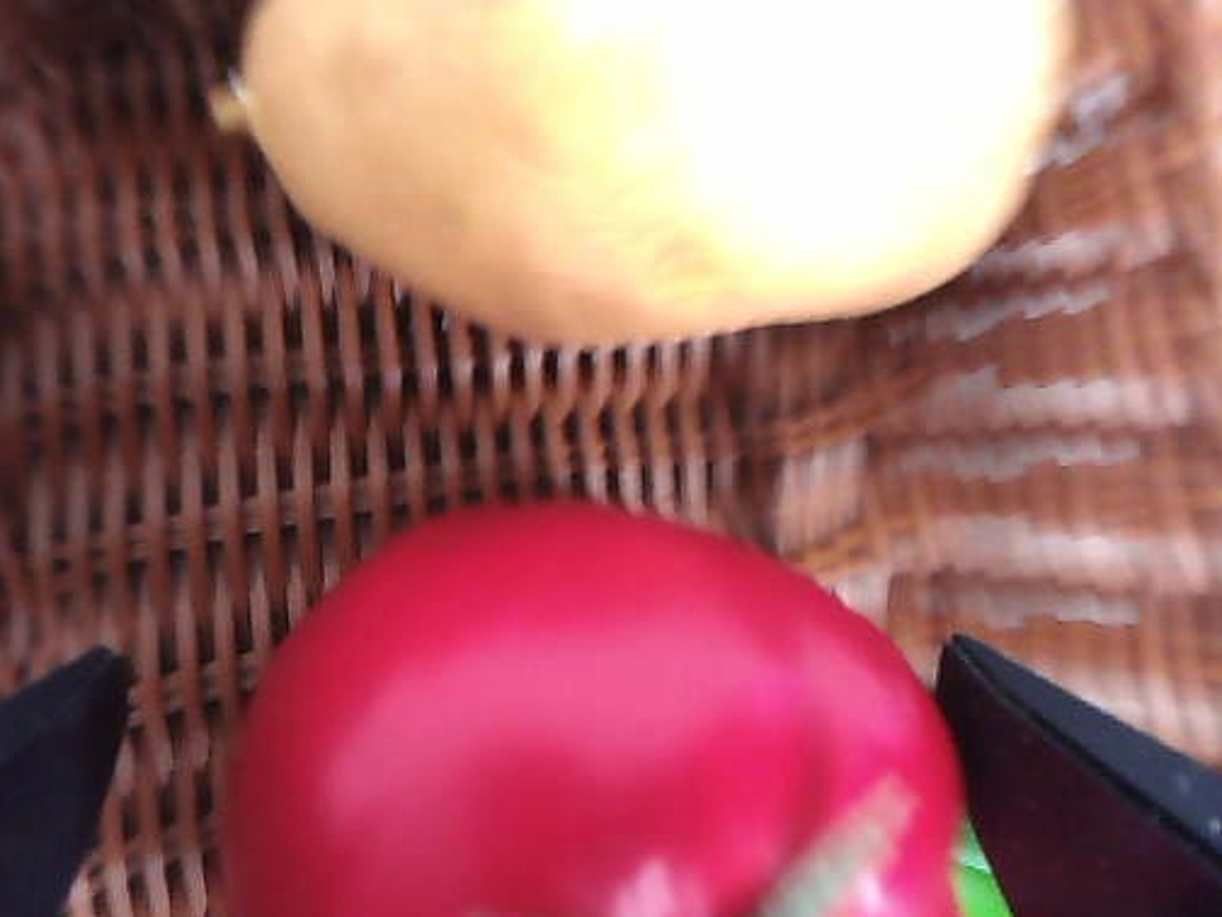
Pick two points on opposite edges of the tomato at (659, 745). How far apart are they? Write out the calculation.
Real size ≈ 7.2 cm
Endpoints: (238, 745), (951, 745)
Size in pixels = 951 - 238 = 713 px
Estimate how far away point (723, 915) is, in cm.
9.0
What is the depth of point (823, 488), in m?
0.184
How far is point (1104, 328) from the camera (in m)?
0.146
